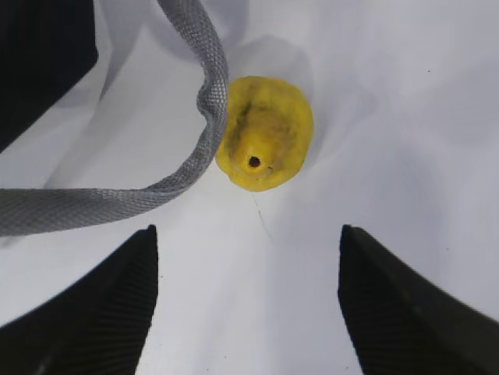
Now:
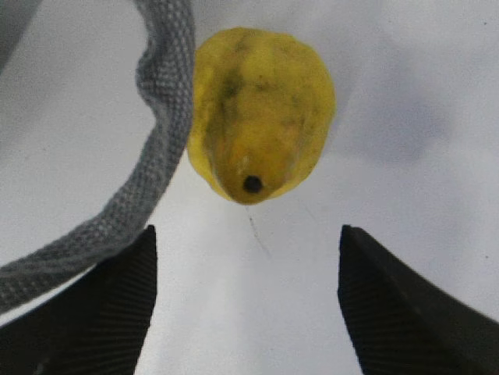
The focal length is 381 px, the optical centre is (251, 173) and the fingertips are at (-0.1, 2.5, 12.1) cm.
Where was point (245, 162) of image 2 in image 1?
[250, 148]
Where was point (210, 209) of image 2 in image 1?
[229, 201]
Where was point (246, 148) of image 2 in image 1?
[251, 141]
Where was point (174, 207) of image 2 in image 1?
[204, 198]
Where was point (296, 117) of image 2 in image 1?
[283, 126]
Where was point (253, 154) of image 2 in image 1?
[255, 144]
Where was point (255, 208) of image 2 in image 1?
[260, 197]
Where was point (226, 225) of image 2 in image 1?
[241, 215]
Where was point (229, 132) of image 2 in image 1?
[241, 134]
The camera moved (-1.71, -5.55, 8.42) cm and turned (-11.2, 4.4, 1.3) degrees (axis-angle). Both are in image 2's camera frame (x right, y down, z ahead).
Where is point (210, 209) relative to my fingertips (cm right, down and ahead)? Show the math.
Match in image 1: (229, 201)
Lens distortion: small
With the camera's turn undone = (229, 201) rotated by (11.2, -4.4, -1.3) degrees = (199, 127)
Parallax in y = 127 − 209 = -82 px
Pixels from centre = 127 − 173 = -46 px
Depth = (focal length × move down − pixels from centre × move ahead) ÷ parallax = (381 × (-5.55) − (-46) × 8.42) ÷ (-82) = (-2114.55 − (-387.32)) ÷ (-82) = -1727.23 ÷ (-82) = 21.1 cm
Right of the camera = (x − centre x) × depth ÷ focal length = (210 − 251) × 21.1 ÷ 381 = -2.3 cm
Down from the camera = (y − centre y) × depth ÷ focal length = (209 − 173) × 21.1 ÷ 381 = 2.0 cm
From the fingertips = (right, down, depth) − fingertips = (-2.3, 2.0, 21.1) − (-0.1, 2.5, 12.1) = (-2.2, -0.5, 9.0) cm
Between the fingers? no
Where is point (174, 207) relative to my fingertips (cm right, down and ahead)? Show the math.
Match in image 1: (204, 198)
Lens distortion: small
With the camera's turn undone = (204, 198) rotated by (11.2, -4.4, -1.3) degrees = (173, 124)
Parallax in y = 124 − 207 = -83 px
Pixels from centre = 124 − 173 = -49 px
Depth = (focal length × move down − pixels from centre × move ahead) ÷ parallax = (381 × (-5.55) − (-49) × 8.42) ÷ (-83) = (-2114.55 − (-412.58)) ÷ (-83) = -1701.97 ÷ (-83) = 20.5 cm
Right of the camera = (x − centre x) × depth ÷ focal length = (174 − 251) × 20.5 ÷ 381 = -4.1 cm
Down from the camera = (y − centre y) × depth ÷ focal length = (207 − 173) × 20.5 ÷ 381 = 1.8 cm
From the fingertips = (right, down, depth) − fingertips = (-4.1, 1.8, 20.5) − (-0.1, 2.5, 12.1) = (-4.0, -0.7, 8.4) cm
Between the fingers? no
